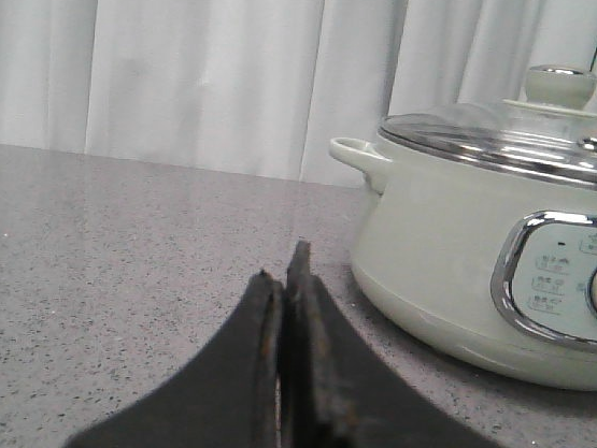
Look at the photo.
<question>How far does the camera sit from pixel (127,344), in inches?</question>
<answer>Approximately 12.5 in</answer>
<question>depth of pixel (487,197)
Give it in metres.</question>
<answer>Approximately 0.301 m</answer>
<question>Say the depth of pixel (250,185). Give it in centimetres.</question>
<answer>Approximately 73.5 cm</answer>
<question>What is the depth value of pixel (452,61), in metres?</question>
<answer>Approximately 0.757 m</answer>
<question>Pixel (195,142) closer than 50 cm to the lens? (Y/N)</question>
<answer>N</answer>
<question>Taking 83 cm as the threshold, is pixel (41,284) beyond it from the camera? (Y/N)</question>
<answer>N</answer>
